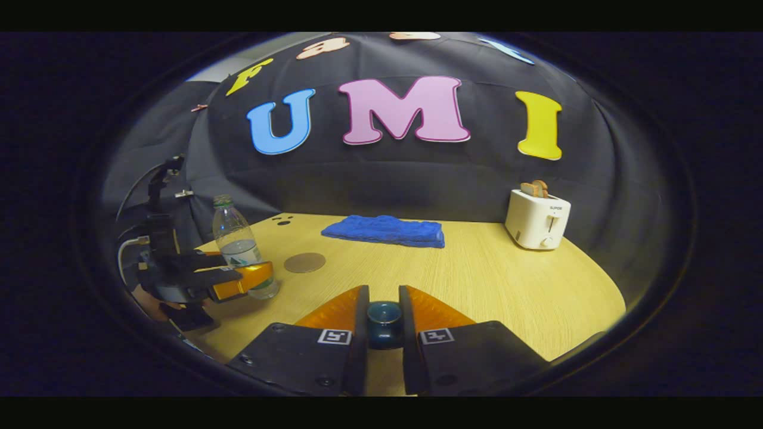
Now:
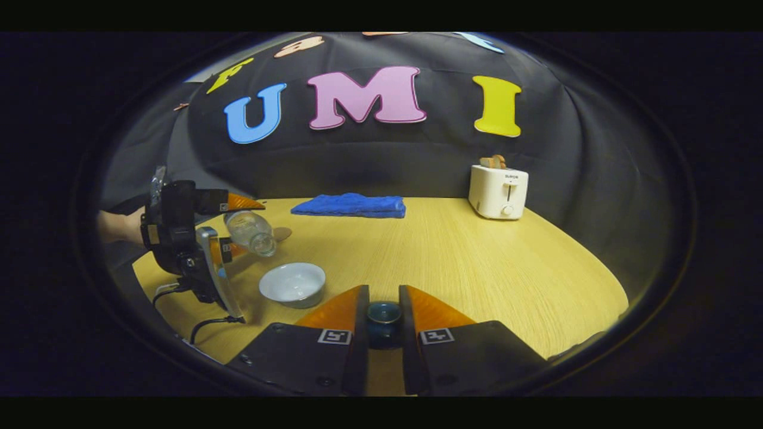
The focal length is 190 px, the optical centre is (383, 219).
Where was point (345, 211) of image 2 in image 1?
[382, 237]
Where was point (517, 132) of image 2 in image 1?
[558, 155]
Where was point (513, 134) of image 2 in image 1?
[554, 157]
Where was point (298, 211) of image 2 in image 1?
[329, 233]
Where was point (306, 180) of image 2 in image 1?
[338, 198]
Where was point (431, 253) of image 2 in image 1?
[477, 294]
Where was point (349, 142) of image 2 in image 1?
[386, 161]
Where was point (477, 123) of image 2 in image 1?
[520, 144]
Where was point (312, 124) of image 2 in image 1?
[346, 138]
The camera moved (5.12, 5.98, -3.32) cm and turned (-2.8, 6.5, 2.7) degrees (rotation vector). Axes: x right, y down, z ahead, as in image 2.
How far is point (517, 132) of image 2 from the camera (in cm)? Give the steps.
In image 1: (558, 155)
Lens distortion: too large to triangulate
Depth by eye ≈ 51.0 cm
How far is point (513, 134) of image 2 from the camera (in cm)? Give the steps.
In image 1: (554, 157)
Lens distortion: too large to triangulate
Depth by eye ≈ 51.8 cm
